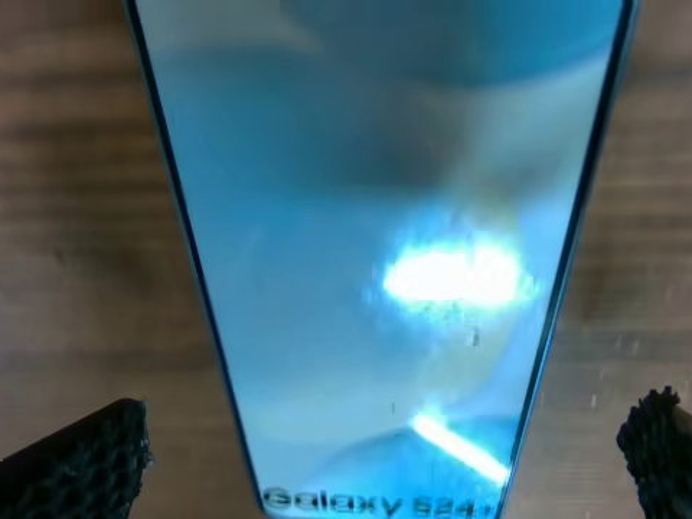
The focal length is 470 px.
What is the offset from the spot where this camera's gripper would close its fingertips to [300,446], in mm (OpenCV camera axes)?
(-17, 19, 39)

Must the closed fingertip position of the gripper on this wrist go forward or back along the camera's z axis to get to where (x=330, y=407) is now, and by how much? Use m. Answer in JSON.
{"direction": "forward", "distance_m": 0.029}

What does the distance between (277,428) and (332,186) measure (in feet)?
0.246

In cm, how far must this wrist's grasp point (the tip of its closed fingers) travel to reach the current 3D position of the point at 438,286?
3.3

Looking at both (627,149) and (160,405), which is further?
(160,405)

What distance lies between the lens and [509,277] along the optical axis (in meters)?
0.099

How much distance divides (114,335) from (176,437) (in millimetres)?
43

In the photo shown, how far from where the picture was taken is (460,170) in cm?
8.7

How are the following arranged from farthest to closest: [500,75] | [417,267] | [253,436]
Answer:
[253,436] > [417,267] > [500,75]

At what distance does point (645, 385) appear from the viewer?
0.118m

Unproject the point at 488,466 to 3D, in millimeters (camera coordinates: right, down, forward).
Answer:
(41, 59, 131)

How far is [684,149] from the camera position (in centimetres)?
8.5

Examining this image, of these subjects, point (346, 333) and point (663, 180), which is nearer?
point (663, 180)

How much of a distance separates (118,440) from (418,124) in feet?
0.259

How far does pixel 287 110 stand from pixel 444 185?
0.032m

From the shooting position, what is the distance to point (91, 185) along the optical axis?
10.4cm

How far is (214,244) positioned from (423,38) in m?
0.059

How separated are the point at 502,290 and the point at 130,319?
0.093 m

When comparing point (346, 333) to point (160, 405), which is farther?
point (160, 405)

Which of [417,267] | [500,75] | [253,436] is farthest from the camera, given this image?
[253,436]

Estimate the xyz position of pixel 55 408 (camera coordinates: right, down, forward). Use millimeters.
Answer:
(-89, 46, 148)

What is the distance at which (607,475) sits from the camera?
139 millimetres

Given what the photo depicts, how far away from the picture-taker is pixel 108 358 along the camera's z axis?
13.3 cm

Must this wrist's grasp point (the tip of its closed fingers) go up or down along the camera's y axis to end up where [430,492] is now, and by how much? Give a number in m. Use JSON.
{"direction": "down", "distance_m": 0.036}

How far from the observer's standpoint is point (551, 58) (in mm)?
75

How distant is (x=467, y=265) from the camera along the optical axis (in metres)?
0.098

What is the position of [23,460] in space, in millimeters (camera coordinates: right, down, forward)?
(-46, 29, 69)
